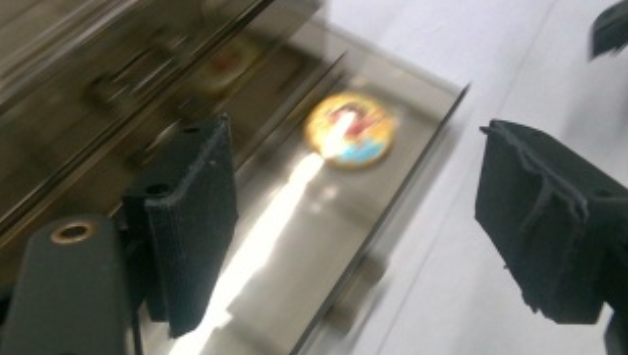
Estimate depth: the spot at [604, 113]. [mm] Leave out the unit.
250
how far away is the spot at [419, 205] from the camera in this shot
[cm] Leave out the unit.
21.3
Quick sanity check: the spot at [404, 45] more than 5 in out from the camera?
Yes
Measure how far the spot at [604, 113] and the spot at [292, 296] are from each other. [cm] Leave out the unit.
20.8
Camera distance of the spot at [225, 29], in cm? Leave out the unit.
17.1
